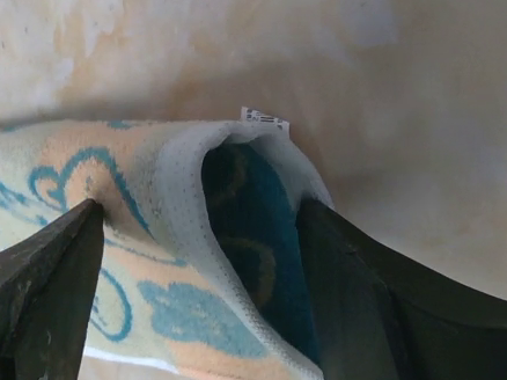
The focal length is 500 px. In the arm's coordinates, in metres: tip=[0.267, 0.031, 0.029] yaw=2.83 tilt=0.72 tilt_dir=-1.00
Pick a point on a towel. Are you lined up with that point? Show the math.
Towel: at (212, 328)
Spot straight below the gripper: (204, 209)
Offset right in the image ≈ 0.000 m
Offset up in the image ≈ -0.050 m
Image right, in the arm's axes = (cos(yaw), sin(yaw)) = (cos(2.83), sin(2.83)) = (-0.952, 0.307)
Image up, in the arm's axes = (-sin(yaw), cos(yaw)) = (-0.307, -0.952)
Move = offset right × image right + offset up × image up = 0.000 × (-0.952, 0.307) + (-0.050) × (-0.307, -0.952) = (0.015, 0.048) m
New position = tip + move = (0.267, 0.031) + (0.015, 0.048) = (0.282, 0.079) m
Distance to move = √(0.015² + 0.048²) = 0.050 m
Lined up (within 0.02 m)? 0.050 ≥ 0.02, so no
